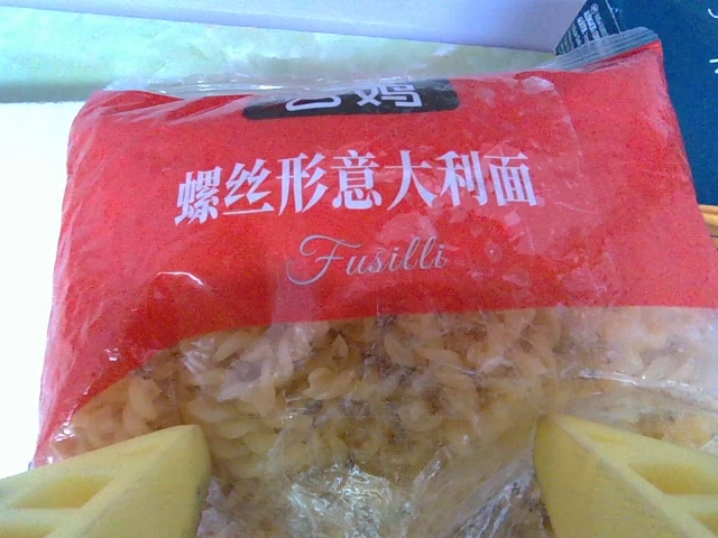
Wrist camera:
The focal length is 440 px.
[request] my fingertips and the red fusilli bag @ (359, 224): how far apart?
[reply] 0.046 metres
[request] which direction should the robot hand go, and how much, to face the dark-blue pack @ (687, 79) straight on
[reply] right: 0.101 metres, then up: 0.070 metres
[request] Determine if the end effector, advanced 0.04 metres along its pointing direction, would still be short of the dark-blue pack @ (687, 79). Answer yes or no.
[reply] yes
